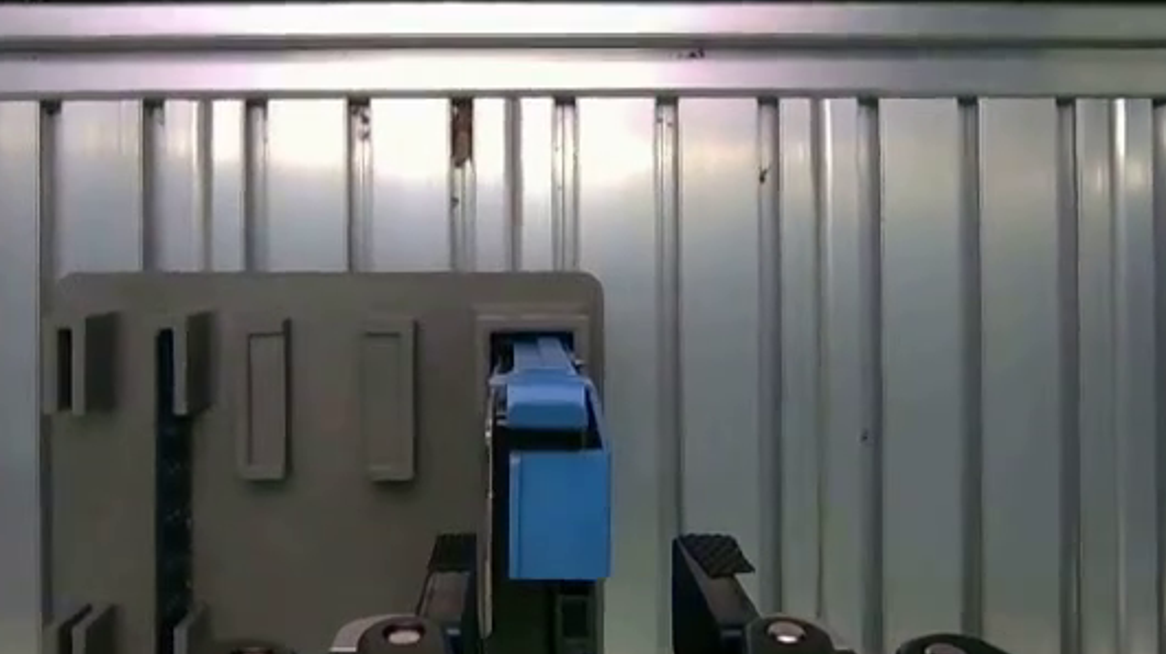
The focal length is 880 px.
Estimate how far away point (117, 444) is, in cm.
32.6
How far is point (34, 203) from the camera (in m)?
0.34
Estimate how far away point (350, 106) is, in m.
0.34
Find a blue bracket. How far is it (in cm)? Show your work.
Pixel: (554, 422)
Opposite edges: (508, 463), (608, 455)
Size in pixels = sqrt((608 - 508)^2 + (463 - 455)^2) = 100 px
True size ≈ 2.1 cm
Distance from the camera = focal length * true size / size in pixels = 880 * 2.1 / 100 = 18.5 cm
